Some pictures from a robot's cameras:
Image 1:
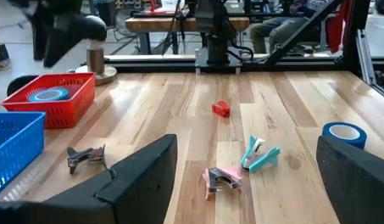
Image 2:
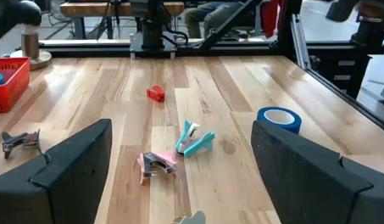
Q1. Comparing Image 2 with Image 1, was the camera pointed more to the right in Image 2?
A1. yes

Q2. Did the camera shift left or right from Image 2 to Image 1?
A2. left

